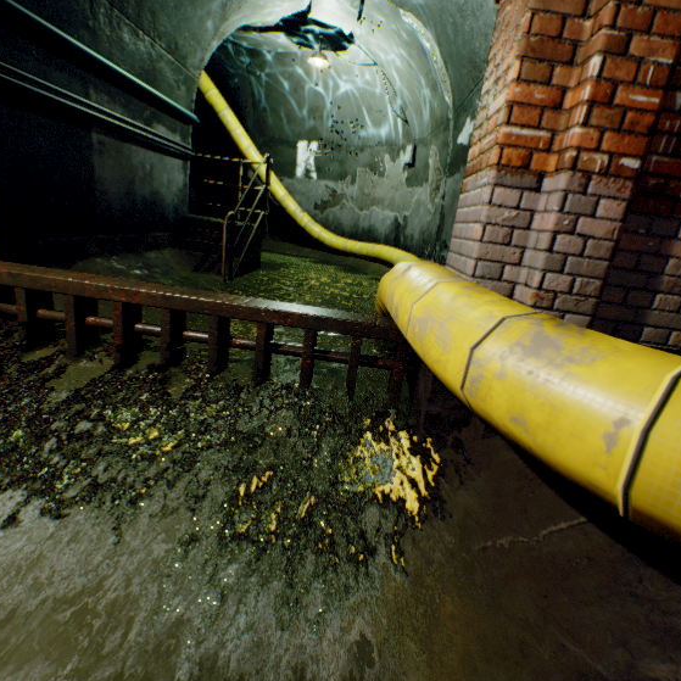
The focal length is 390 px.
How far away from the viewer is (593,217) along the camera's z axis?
1816 millimetres

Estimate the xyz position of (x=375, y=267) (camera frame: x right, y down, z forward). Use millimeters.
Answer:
(896, -1811, 9644)

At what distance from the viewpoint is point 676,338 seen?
2.05 m

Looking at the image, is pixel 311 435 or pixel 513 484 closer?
pixel 513 484

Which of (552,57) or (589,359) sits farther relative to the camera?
(552,57)

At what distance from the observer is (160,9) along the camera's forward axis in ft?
17.0

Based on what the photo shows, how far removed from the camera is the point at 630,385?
0.88 metres

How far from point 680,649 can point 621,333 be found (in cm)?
154

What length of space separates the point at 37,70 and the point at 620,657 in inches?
224

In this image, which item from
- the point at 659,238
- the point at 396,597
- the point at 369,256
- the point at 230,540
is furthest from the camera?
the point at 369,256

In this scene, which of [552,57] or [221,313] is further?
[221,313]

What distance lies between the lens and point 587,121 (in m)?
1.71

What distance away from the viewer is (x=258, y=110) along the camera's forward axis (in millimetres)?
10681

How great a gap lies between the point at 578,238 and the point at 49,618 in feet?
8.51

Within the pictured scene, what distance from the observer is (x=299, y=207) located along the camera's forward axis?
35.8 ft

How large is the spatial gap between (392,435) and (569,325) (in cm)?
132

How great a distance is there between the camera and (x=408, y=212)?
9.01 metres

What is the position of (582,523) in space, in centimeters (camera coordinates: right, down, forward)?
(89, 67, 138)

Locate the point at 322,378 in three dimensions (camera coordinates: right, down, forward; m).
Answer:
(-0.14, 0.30, 3.08)

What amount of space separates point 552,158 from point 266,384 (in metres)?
2.11

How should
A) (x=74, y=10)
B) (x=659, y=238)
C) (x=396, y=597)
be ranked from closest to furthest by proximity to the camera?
(x=396, y=597), (x=659, y=238), (x=74, y=10)

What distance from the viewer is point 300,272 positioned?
9.52 meters

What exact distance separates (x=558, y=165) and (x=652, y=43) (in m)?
0.56
